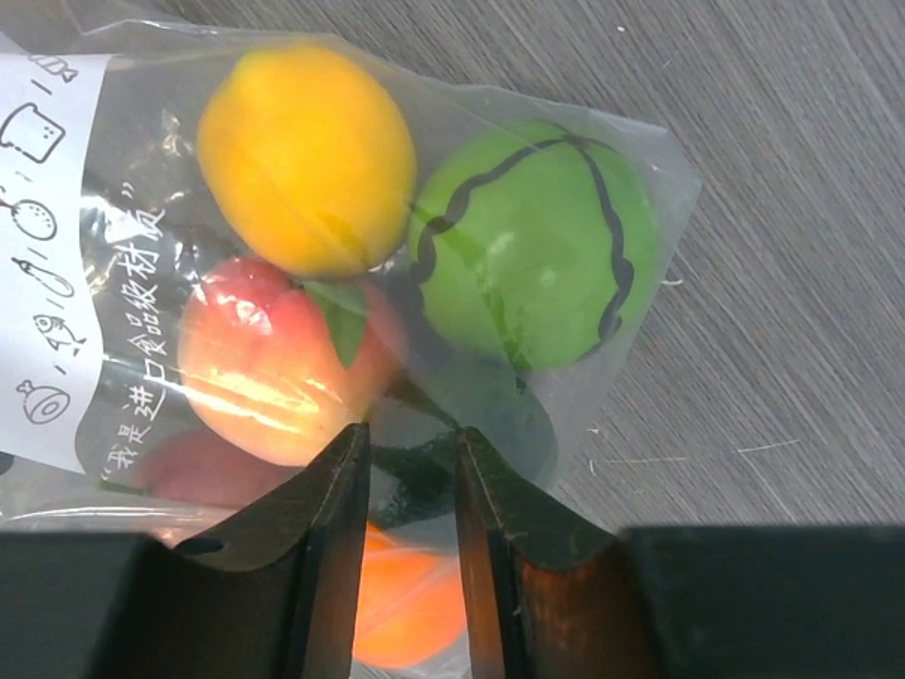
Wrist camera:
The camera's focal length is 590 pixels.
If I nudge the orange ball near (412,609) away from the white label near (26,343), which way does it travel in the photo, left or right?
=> Right.
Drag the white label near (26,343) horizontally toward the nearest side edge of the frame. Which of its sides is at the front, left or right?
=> Left.
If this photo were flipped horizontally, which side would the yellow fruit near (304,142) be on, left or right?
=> Right.
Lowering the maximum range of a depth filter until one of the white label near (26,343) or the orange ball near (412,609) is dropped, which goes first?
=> The orange ball.
